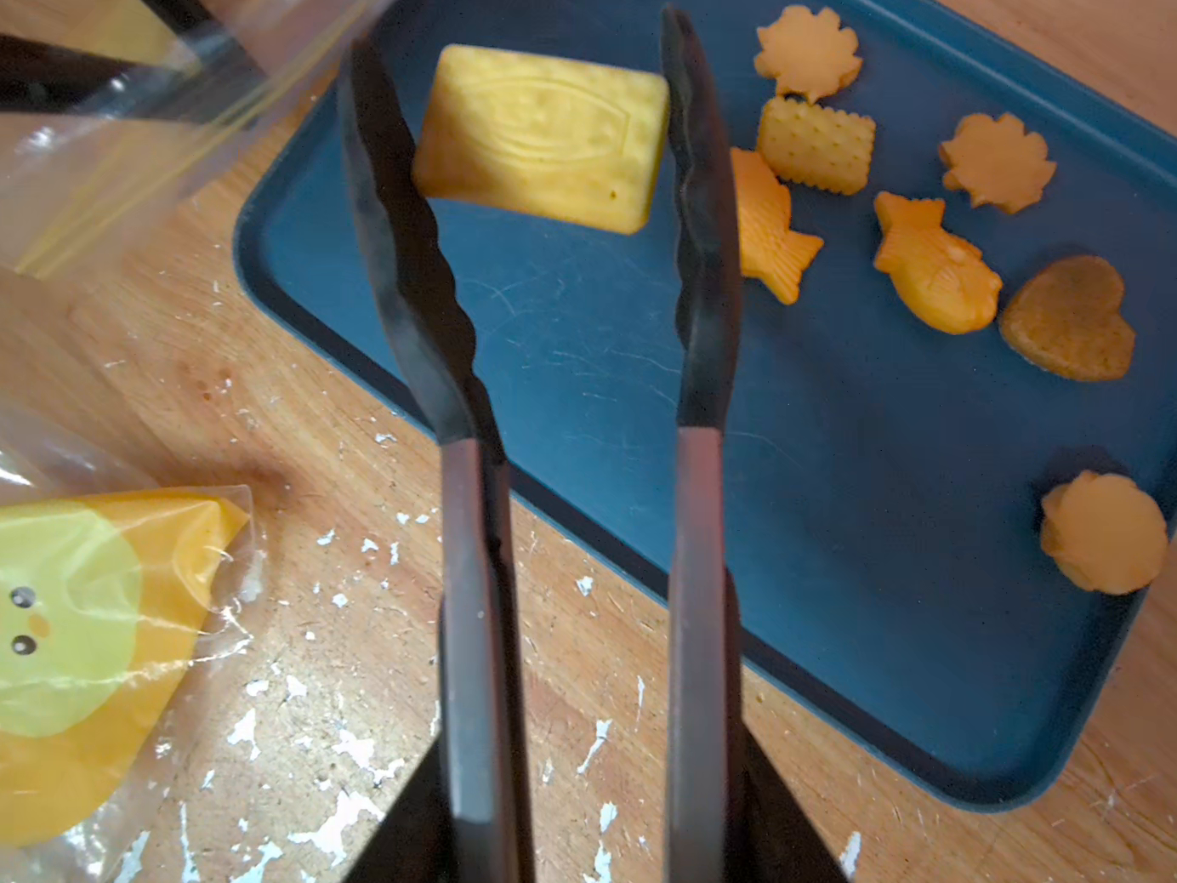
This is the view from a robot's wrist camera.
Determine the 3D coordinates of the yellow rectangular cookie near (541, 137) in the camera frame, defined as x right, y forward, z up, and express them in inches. (-0.4, 4.5, 2.1)
